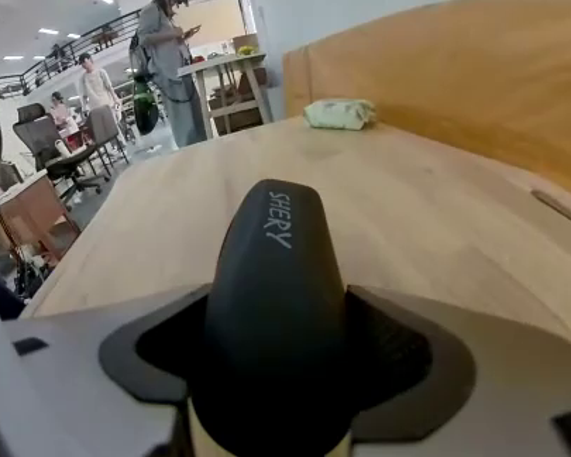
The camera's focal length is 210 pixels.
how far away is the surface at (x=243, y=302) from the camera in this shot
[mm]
99
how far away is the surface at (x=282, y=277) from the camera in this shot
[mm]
107
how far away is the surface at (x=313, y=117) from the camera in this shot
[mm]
486
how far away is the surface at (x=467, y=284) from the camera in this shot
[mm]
146
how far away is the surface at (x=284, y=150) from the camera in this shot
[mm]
431
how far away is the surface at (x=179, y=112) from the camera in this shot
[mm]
1265
